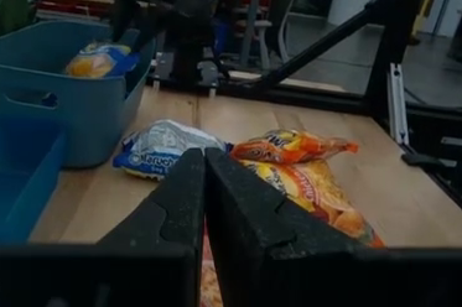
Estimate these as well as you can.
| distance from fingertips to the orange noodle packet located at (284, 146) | 39 centimetres |
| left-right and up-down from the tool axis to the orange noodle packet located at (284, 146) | right by 12 centimetres / down by 16 centimetres |
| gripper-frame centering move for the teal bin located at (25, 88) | left by 17 centimetres / down by 8 centimetres |
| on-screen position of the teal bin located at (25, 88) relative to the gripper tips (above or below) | above |
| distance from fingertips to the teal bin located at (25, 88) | 35 centimetres |
